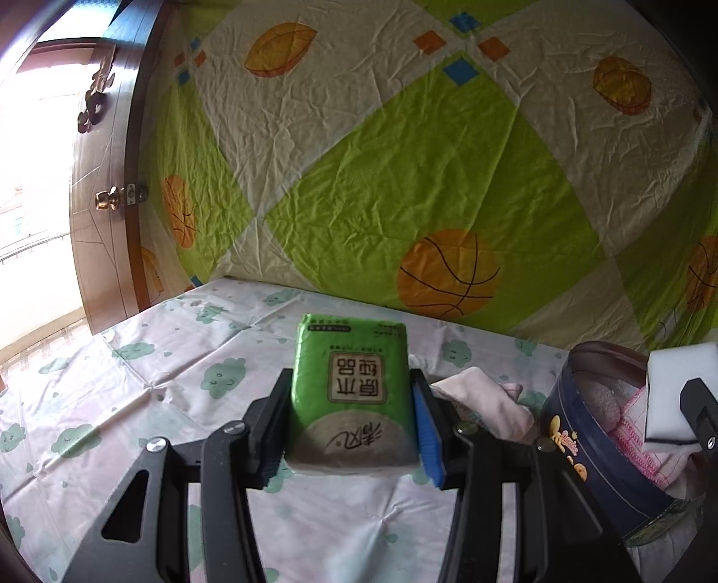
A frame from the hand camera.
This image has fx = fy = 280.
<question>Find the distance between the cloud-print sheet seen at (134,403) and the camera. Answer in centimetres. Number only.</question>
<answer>19.9</answer>
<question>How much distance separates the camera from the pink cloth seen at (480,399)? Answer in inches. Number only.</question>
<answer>8.0</answer>
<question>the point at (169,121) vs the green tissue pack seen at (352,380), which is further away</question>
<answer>point at (169,121)</answer>
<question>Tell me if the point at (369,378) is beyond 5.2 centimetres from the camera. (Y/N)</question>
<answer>Y.</answer>
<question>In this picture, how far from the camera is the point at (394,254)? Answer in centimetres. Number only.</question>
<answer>37.8</answer>
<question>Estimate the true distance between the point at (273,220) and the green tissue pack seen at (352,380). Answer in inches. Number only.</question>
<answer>15.2</answer>
